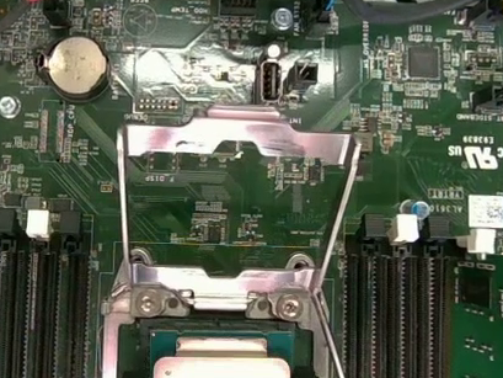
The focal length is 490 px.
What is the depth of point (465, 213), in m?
0.171
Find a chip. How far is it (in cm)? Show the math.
Pixel: (422, 57)
Endpoints: (423, 46), (423, 78)
Size in the image = 78 - 46 = 32 px
Physical size: about 1.2 cm
Distance = focal length * physical size / size in the image = 490 * 1.2 / 32 = 18.4 cm
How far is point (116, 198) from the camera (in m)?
0.167
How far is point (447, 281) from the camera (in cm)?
16.2
